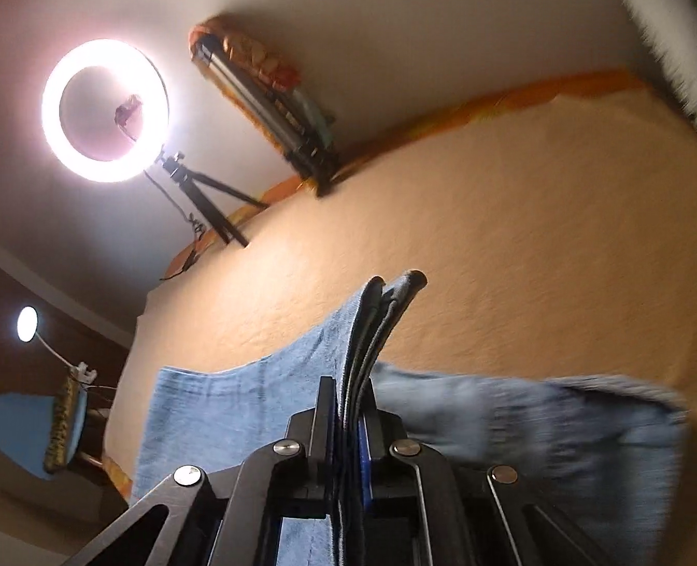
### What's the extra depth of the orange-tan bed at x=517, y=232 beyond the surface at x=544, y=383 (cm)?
9.4 centimetres

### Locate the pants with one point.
x=569, y=424

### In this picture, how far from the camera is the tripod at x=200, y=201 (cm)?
47.0 centimetres

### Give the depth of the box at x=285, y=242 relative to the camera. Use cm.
I don't see any box in this image.

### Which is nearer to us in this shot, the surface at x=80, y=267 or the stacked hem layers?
the stacked hem layers

